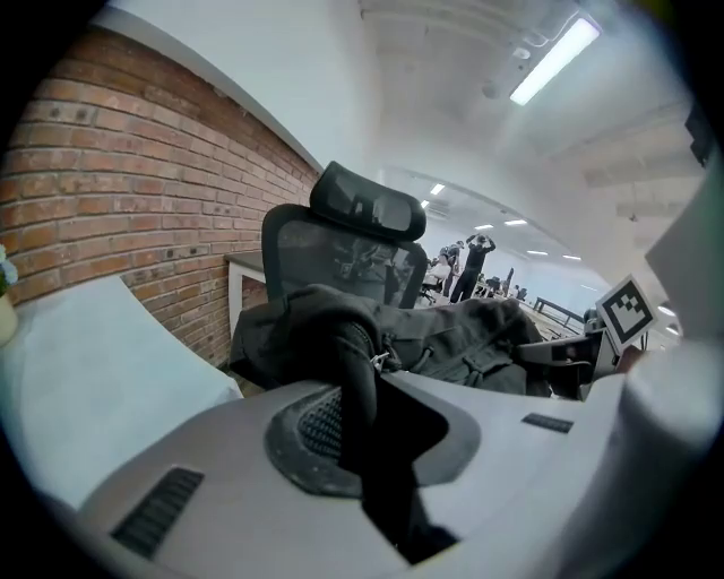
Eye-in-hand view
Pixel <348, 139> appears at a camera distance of 125.6 centimeters.
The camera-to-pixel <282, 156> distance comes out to 81.3 centimeters.
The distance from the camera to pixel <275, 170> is 81.7 centimeters.
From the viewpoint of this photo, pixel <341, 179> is 37.5 centimeters away.
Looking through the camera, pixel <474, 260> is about 278.2 centimeters away.
